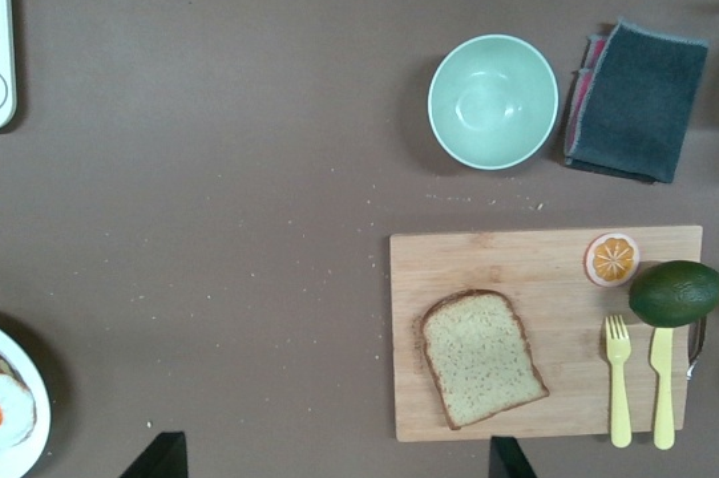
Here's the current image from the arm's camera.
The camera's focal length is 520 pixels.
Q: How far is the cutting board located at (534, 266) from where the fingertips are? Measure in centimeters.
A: 42.0 centimeters
